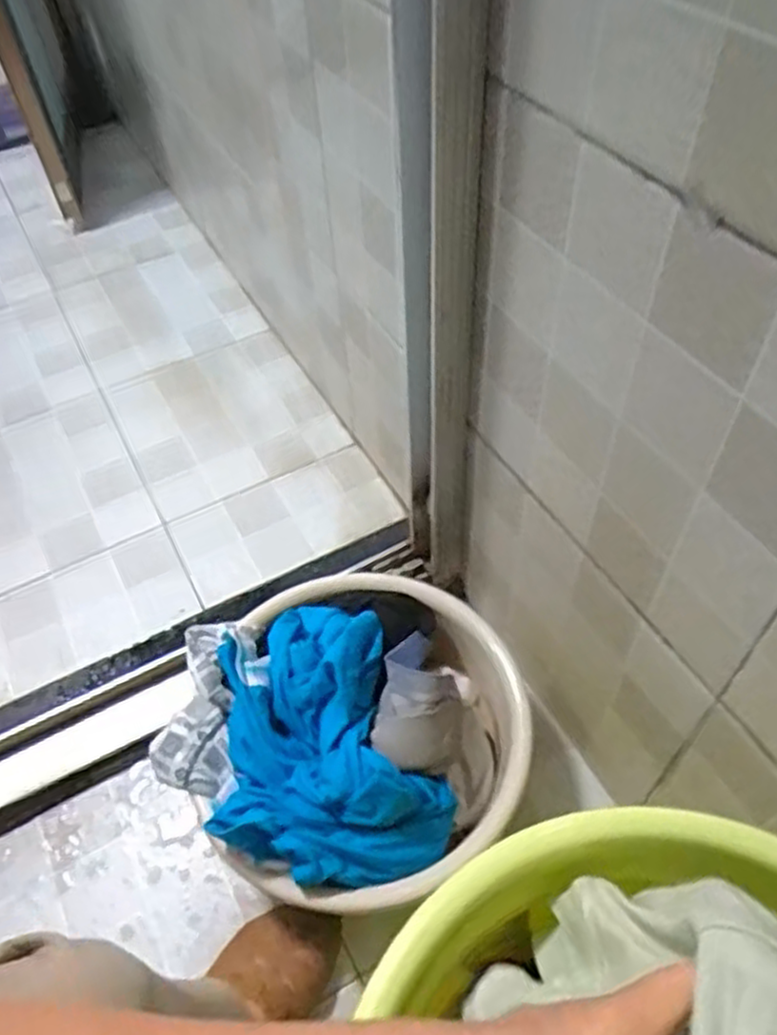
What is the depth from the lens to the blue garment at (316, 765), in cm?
67.3
